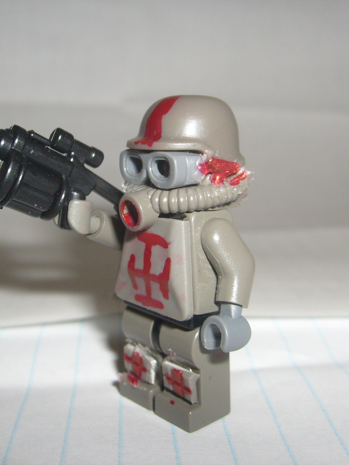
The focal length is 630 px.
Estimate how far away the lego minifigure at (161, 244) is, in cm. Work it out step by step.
Endpoints: (180, 96), (189, 432)
Actual size ≈ 4.6 cm
Apparent size = √((189 - 180)² + (432 - 96)²) = 336 px
Depth = focal length × actual size / apparent size = 630 × 4.6 / 336 = 8.6 cm
